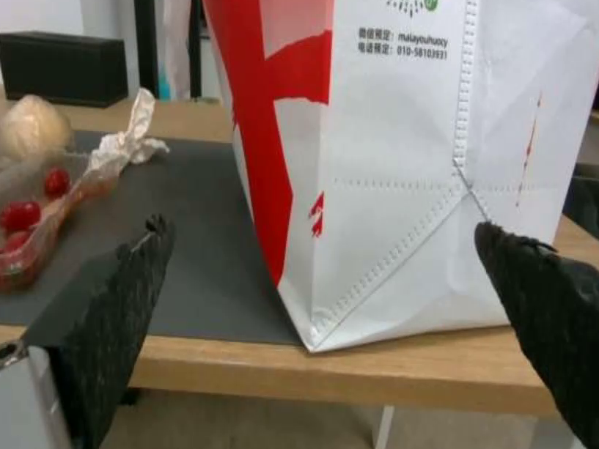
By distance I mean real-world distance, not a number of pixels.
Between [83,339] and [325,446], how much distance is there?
1.17 m

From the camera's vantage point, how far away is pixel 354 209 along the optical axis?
255mm

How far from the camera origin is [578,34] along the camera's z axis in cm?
25.8

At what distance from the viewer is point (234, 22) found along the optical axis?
0.26 m

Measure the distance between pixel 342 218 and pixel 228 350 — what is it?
113 mm

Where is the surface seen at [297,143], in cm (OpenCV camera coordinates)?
(-0.2, -4.1, 24.4)

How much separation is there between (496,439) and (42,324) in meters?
1.44

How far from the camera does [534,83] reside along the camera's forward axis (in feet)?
0.86

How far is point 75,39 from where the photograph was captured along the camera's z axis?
2.377ft

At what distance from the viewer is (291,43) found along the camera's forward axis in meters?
0.23

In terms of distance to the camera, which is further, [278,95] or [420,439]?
[420,439]

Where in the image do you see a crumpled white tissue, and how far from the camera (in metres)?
(127,139), 0.481 metres

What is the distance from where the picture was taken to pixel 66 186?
16.13 inches

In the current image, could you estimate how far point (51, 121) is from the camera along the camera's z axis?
1.540 ft

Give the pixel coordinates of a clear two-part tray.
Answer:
(7,223)

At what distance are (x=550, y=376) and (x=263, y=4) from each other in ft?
0.72

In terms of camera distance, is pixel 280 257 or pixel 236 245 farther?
pixel 236 245

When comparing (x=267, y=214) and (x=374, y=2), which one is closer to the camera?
(x=374, y=2)

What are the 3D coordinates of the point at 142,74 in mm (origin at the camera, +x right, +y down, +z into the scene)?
(-429, -308, 961)

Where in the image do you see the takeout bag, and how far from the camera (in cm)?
[410,143], 25.1 cm
